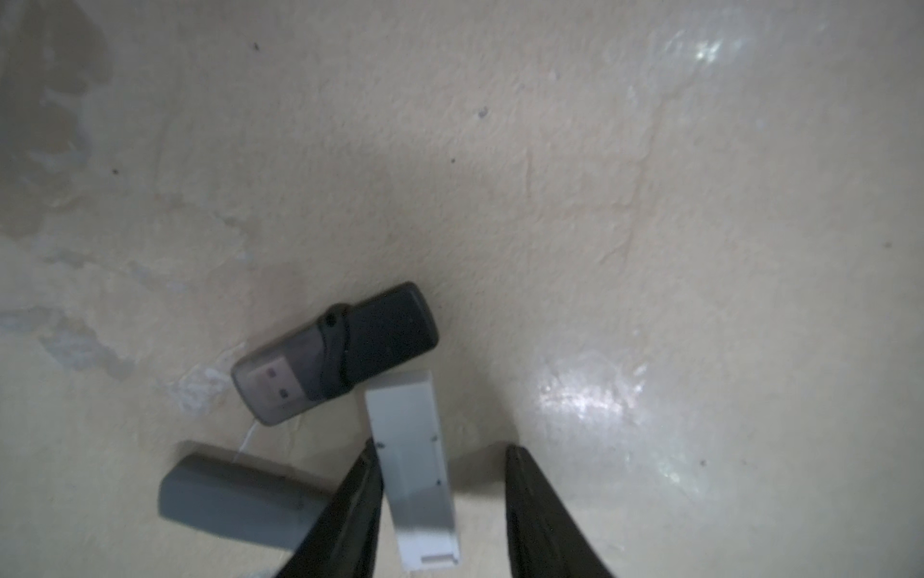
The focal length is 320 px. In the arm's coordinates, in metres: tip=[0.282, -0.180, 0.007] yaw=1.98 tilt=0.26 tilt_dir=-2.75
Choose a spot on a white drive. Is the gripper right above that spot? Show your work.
White drive: pixel (414, 466)
Where the gripper would land: (451, 465)
Offset right in the image: about -0.009 m
Offset up in the image: about 0.008 m
Image right, in the arm's axes = (cos(yaw), sin(yaw)) = (cos(1.98), sin(1.98)) = (-0.398, 0.917)
Image up, in the arm's axes = (-sin(yaw), cos(yaw)) = (-0.917, -0.398)
Move = offset right * image right + offset up * image up = -0.009 * (-0.398, 0.917) + 0.008 * (-0.917, -0.398) = (-0.004, -0.011) m
New position = tip + move = (0.282, -0.180) + (-0.004, -0.011) = (0.278, -0.191) m
Distance to move = sqrt((-0.004)^2 + (-0.011)^2) = 0.012 m
Lined up (within 0.02 m)? 0.012 < 0.02, so yes
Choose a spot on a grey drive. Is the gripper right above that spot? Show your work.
Grey drive: pixel (234, 496)
Where the gripper would land: (451, 465)
Offset right in the image: about -0.060 m
Offset up in the image: about -0.003 m
Image right, in the arm's axes = (cos(yaw), sin(yaw)) = (cos(1.98), sin(1.98)) = (-0.398, 0.917)
Image up, in the arm's axes = (-sin(yaw), cos(yaw)) = (-0.917, -0.398)
Move = offset right * image right + offset up * image up = -0.060 * (-0.398, 0.917) + (-0.003) * (-0.917, -0.398) = (0.027, -0.054) m
New position = tip + move = (0.282, -0.180) + (0.027, -0.054) = (0.309, -0.234) m
Distance to move = sqrt(0.027^2 + (-0.054)^2) = 0.060 m
Lined up (within 0.02 m)? 0.060 >= 0.02, so no
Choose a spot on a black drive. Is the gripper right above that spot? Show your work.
Black drive: pixel (345, 350)
Where the gripper would land: (451, 465)
Offset right in the image: about -0.026 m
Offset up in the image: about 0.038 m
Image right, in the arm's axes = (cos(yaw), sin(yaw)) = (cos(1.98), sin(1.98)) = (-0.398, 0.917)
Image up, in the arm's axes = (-sin(yaw), cos(yaw)) = (-0.917, -0.398)
Move = offset right * image right + offset up * image up = -0.026 * (-0.398, 0.917) + 0.038 * (-0.917, -0.398) = (-0.024, -0.039) m
New position = tip + move = (0.282, -0.180) + (-0.024, -0.039) = (0.258, -0.219) m
Distance to move = sqrt((-0.024)^2 + (-0.039)^2) = 0.046 m
Lined up (within 0.02 m)? 0.046 >= 0.02, so no
